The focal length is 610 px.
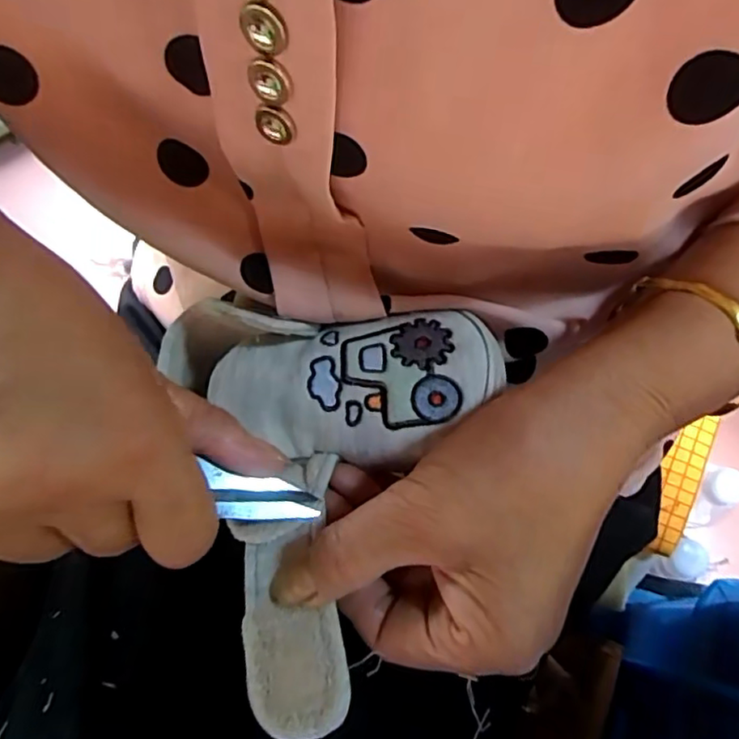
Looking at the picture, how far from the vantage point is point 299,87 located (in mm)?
165

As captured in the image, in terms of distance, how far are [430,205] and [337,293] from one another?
5.2 centimetres

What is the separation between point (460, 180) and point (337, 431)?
0.095 meters

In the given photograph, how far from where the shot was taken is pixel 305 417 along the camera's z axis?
0.727 ft

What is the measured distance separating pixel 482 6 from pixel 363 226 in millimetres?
91

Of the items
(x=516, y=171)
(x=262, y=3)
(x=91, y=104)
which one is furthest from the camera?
(x=91, y=104)

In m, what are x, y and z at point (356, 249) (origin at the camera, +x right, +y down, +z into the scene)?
(-0.005, -0.045, 0.236)

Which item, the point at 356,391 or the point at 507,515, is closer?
the point at 507,515

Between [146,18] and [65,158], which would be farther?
[65,158]

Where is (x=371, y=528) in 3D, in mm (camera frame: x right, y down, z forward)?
(1, 47, 180)

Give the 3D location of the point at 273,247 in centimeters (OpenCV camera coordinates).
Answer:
(-3.6, -4.6, 23.2)

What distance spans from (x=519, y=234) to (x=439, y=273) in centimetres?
4.3

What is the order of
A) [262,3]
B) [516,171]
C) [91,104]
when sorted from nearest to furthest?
[262,3] → [516,171] → [91,104]

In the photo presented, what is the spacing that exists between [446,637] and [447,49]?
0.514ft

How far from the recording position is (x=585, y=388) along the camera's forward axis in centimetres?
18.0

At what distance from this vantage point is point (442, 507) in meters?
0.173

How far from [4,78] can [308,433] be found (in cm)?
14.9

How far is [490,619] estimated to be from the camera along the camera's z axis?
0.171 m

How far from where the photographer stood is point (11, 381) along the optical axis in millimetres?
157

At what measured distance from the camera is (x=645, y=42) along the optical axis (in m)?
0.137

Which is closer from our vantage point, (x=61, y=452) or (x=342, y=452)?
(x=61, y=452)

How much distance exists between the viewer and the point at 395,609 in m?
0.193

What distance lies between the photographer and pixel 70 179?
0.721 feet
